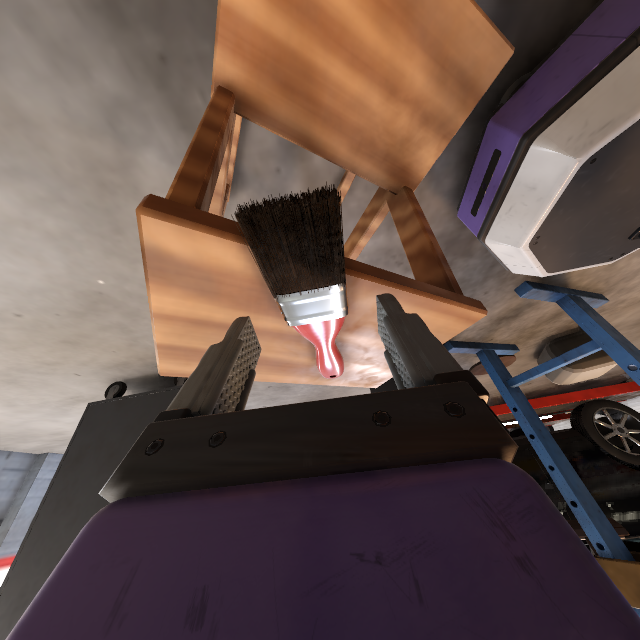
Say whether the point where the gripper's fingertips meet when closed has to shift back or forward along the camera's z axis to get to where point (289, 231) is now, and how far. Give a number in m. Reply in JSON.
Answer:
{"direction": "back", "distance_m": 0.032}

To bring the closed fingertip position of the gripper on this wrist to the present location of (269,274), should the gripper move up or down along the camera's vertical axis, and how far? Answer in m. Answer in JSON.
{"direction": "up", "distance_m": 0.030}

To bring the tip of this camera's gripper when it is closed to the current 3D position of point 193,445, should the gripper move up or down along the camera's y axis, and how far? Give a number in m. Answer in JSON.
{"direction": "down", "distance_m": 0.030}

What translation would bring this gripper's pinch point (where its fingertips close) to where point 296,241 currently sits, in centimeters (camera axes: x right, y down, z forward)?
(-1.0, -4.5, -2.9)

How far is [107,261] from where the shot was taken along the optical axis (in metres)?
0.680

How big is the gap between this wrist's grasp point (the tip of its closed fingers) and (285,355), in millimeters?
109

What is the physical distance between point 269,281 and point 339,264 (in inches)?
1.77

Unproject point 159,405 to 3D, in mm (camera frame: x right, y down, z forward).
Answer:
(-742, 395, 1064)

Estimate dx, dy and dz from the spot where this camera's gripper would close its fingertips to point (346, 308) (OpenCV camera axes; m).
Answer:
(0.023, -0.011, 0.022)

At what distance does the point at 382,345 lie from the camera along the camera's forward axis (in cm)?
26.1

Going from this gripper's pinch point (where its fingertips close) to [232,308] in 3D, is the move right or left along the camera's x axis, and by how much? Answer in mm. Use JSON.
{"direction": "left", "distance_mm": 66}

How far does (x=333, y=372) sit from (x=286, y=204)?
0.196 metres

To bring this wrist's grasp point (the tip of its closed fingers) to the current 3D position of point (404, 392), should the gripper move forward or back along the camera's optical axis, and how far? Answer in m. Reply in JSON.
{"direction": "back", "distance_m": 0.090}

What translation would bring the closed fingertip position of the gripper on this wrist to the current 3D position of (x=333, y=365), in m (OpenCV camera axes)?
(0.018, 0.047, 0.098)

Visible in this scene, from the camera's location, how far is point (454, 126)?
30.7cm

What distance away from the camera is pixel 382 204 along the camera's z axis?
0.403m

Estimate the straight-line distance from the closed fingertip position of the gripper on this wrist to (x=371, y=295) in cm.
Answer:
6.3

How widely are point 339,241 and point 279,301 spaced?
58 millimetres

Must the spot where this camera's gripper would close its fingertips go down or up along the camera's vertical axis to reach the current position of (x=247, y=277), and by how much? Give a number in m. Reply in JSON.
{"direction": "up", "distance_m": 0.032}

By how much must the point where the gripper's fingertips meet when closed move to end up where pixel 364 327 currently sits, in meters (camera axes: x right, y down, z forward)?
(0.047, 0.005, 0.073)
